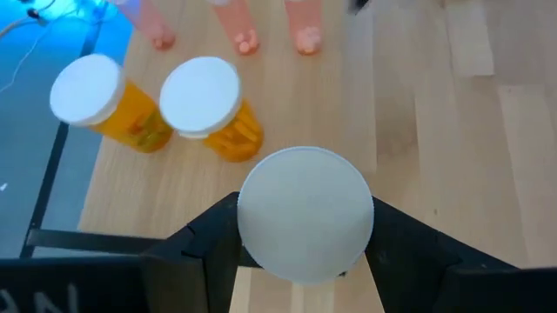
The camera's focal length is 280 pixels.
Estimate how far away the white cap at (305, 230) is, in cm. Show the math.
Actual span: about 4.9 cm
Endpoints: (305, 147), (305, 283)
Span in the image = 283 - 147 = 136 px
Depth = focal length * actual span / span in the image = 280 * 4.9 / 136 = 10.1 cm
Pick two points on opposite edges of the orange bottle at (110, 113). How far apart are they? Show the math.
Actual span: about 4.2 cm
Endpoints: (102, 134), (125, 76)
Span in the image = sqrt((125 - 102)^2 + (134 - 76)^2) = 62 px
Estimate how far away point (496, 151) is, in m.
0.313
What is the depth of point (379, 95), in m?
0.362
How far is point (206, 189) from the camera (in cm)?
20.8
